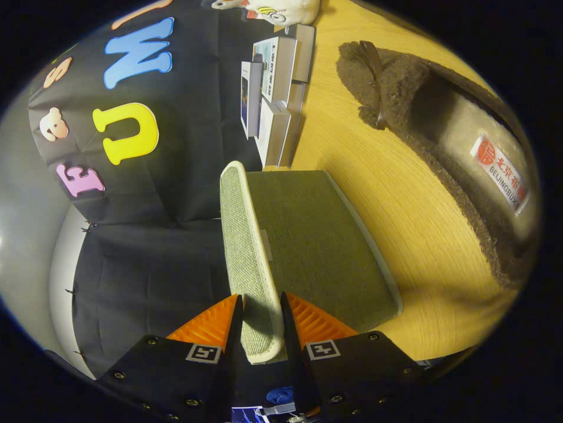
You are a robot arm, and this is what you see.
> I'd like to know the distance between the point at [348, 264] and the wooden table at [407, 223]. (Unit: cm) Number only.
8.1
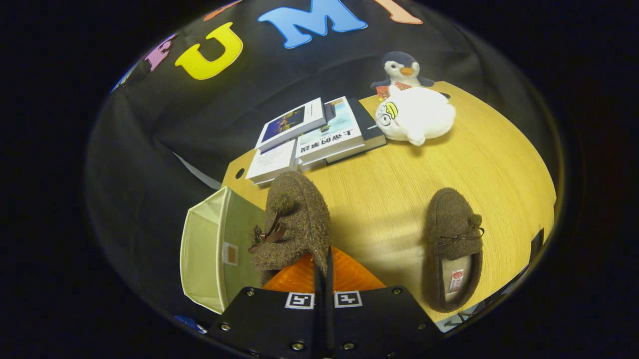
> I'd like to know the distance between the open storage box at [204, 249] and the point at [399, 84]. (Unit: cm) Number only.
69.2
